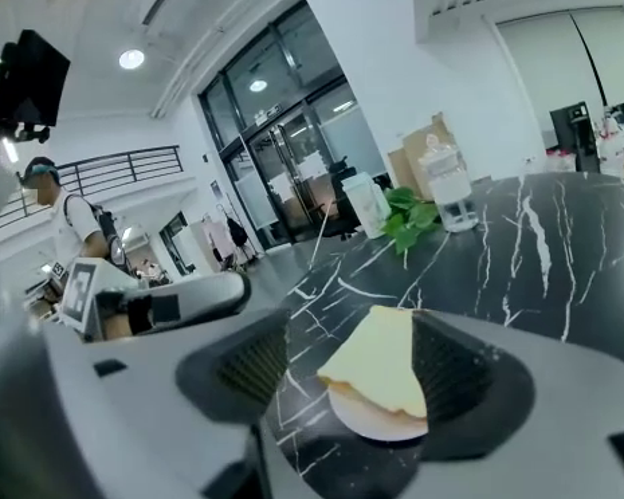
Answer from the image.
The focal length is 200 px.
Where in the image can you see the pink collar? Pink collar not found
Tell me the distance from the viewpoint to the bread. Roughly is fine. Roughly 8 in
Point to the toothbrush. Not in the image
